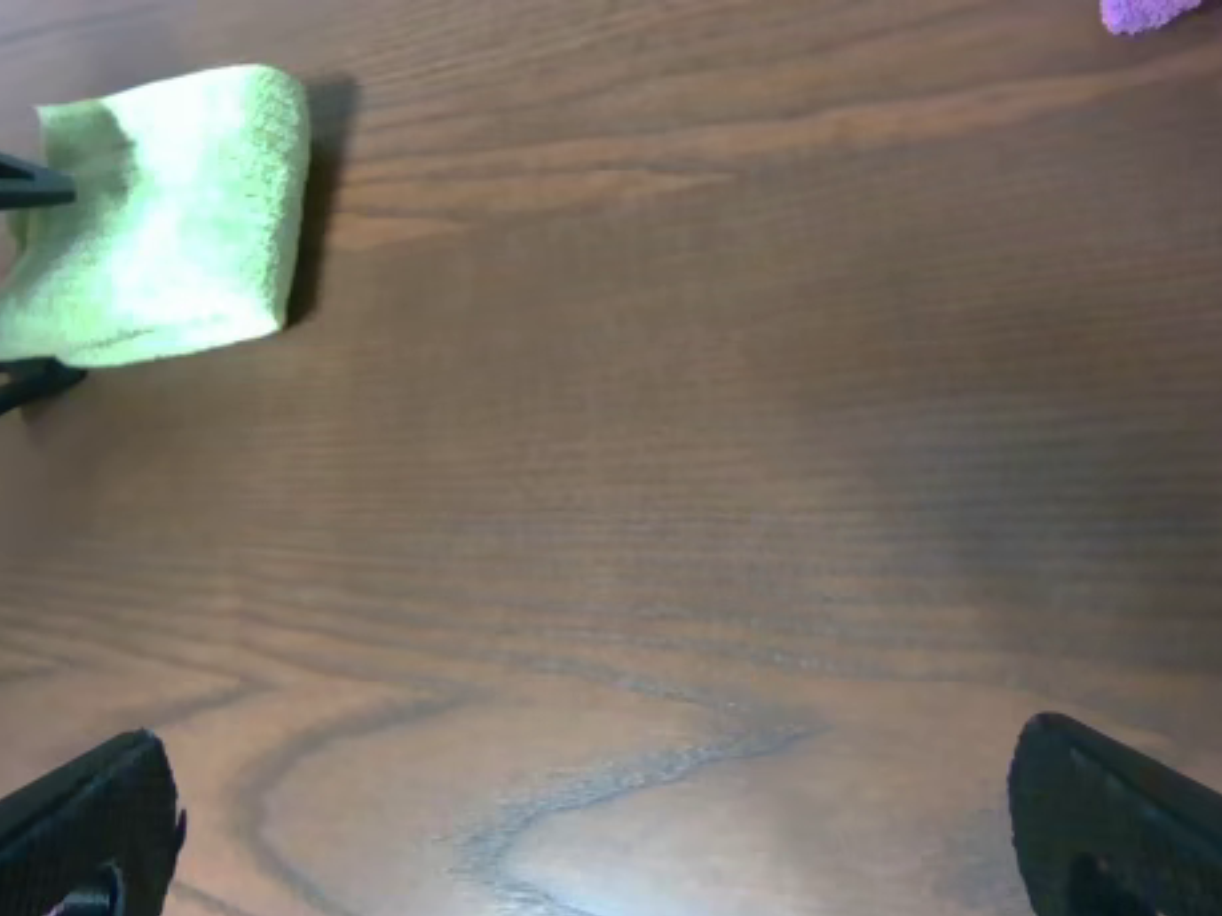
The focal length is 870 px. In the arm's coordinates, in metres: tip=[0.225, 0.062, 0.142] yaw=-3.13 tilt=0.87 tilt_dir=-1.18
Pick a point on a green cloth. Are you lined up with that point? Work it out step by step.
Green cloth: pixel (158, 264)
Where the gripper would land if it went straight down: (810, 800)
Offset right in the image ≈ -0.240 m
Offset up in the image ≈ 0.207 m
Image right, in the arm's axes = (cos(yaw), sin(yaw)) = (cos(-3.13), sin(-3.13)) = (-1.000, -0.012)
Image up, in the arm's axes = (-sin(yaw), cos(yaw)) = (0.012, -1.000)
Move = offset right × image right + offset up × image up = -0.240 × (-1.000, -0.012) + 0.207 × (0.012, -1.000) = (0.242, -0.204) m
Goal = tip + move = (0.225, 0.062) + (0.242, -0.204) = (0.467, -0.142) m
Distance to move = √(0.242² + (-0.204)²) = 0.317 m
Lined up (within 0.02 m)? 0.317 ≥ 0.02, so no
